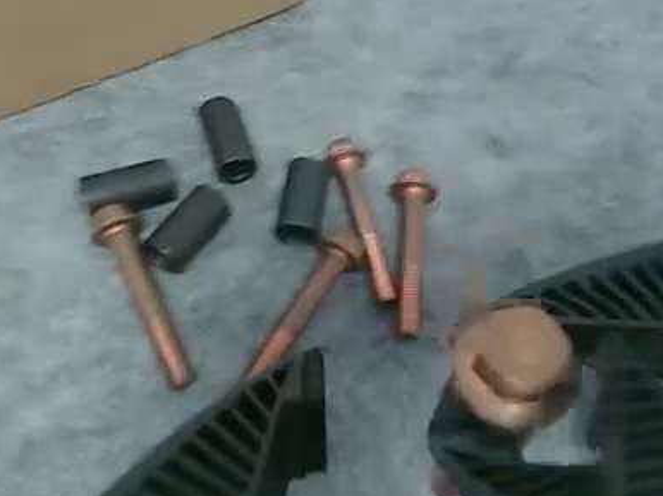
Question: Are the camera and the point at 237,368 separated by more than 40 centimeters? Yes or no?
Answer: no

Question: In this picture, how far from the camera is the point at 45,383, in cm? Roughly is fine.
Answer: about 27 centimeters

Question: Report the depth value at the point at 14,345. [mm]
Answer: about 277 millimeters

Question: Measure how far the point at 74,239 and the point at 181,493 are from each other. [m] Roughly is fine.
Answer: about 0.22 meters

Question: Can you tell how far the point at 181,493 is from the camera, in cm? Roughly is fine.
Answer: about 10 centimeters

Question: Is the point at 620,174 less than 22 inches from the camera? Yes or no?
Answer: yes

